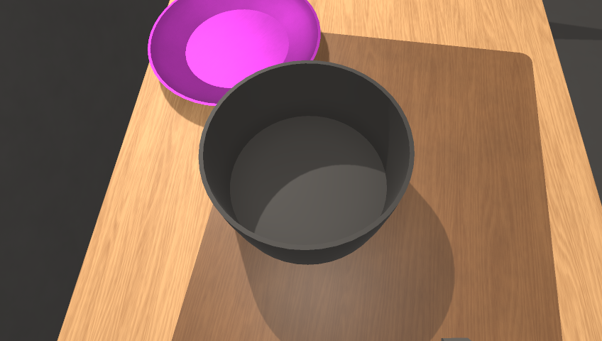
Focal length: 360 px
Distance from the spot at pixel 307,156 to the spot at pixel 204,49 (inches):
10.3 in
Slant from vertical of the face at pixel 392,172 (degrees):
5 deg
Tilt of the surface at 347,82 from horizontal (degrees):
88 deg
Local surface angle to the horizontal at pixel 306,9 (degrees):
31 deg
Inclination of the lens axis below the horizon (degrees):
64 deg
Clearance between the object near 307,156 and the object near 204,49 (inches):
0.8 in
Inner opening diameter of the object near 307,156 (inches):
8.7 in
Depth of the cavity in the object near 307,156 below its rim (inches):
4.0 in
